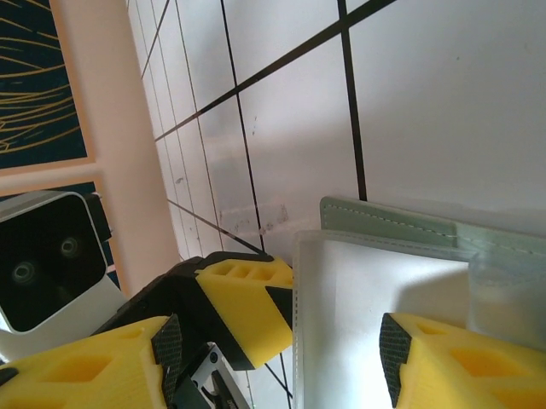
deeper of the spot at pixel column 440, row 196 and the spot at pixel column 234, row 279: The spot at pixel column 234, row 279
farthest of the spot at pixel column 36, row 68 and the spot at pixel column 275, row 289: The spot at pixel column 36, row 68
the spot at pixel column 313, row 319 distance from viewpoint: 5 in
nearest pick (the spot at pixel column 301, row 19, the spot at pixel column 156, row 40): The spot at pixel column 301, row 19
